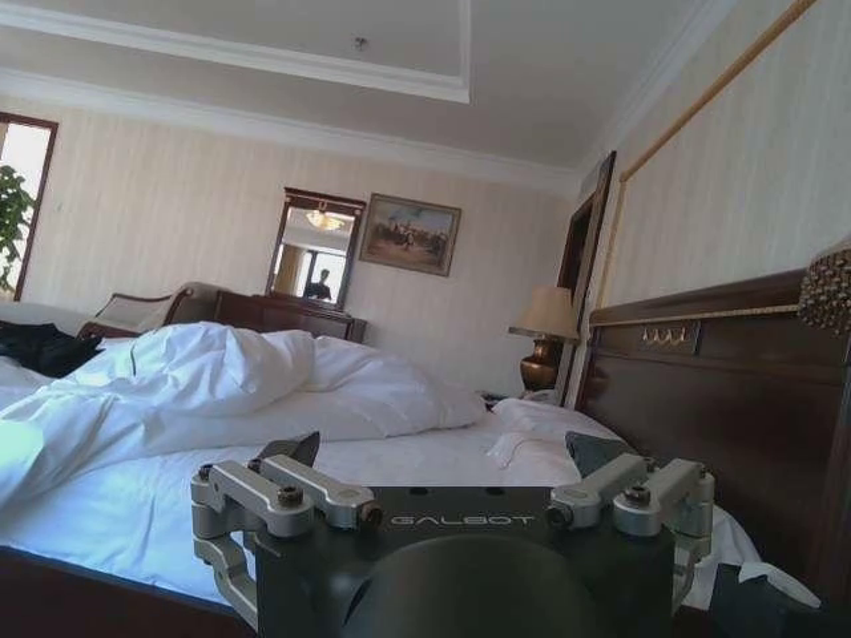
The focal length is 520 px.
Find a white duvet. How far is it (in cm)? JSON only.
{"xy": [181, 388], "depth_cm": 104.5}
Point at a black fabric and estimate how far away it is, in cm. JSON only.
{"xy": [43, 348], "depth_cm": 136.4}
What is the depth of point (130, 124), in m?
4.740
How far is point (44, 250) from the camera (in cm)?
477.5
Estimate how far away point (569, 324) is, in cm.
301.3
